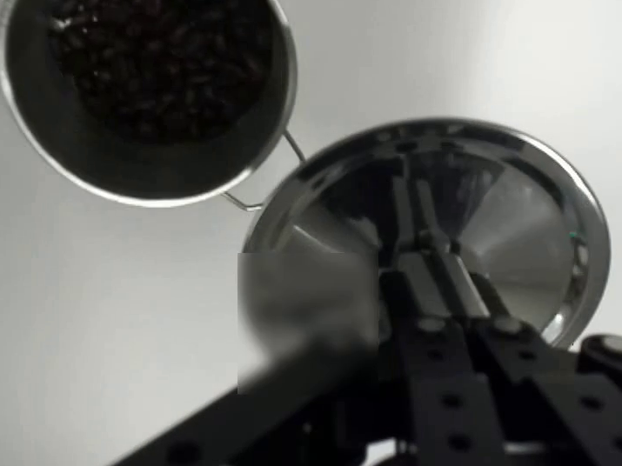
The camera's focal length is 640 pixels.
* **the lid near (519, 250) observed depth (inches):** 7
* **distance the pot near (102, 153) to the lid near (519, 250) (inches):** 6
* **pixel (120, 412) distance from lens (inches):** 15
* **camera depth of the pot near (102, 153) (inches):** 10
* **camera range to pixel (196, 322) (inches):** 14
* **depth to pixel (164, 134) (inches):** 11
